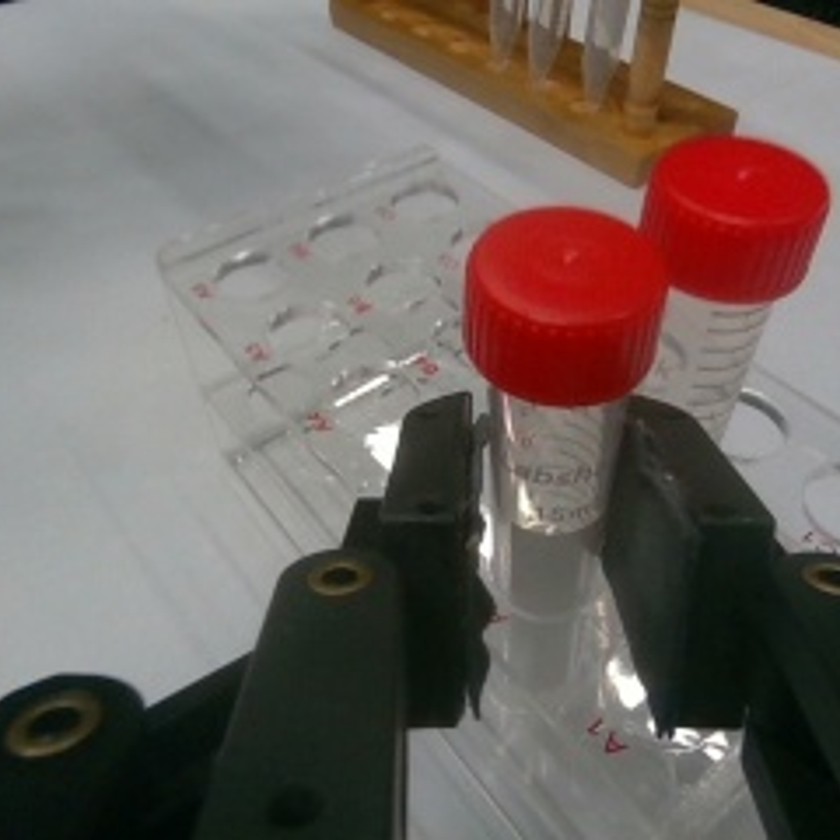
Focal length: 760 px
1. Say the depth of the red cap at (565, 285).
6.2 cm, roughly.
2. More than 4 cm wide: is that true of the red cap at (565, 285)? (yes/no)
No.
